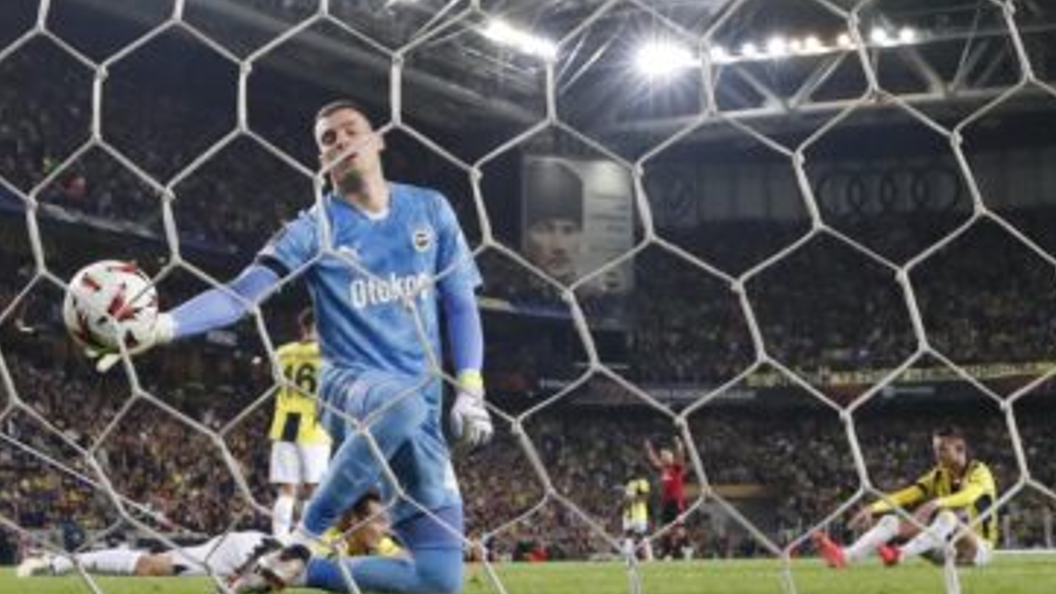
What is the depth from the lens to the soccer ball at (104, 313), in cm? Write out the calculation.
Opposite edges: (62, 306), (159, 306)
Actual size parallel to the image plane ≈ 21.1 cm
Size in pixels = 159 − 62 = 97 px
Focal length ≈ 1620 px
Distance = focal length × actual size / size in pixels = 1620 × 21.1 / 97 = 352.4 cm
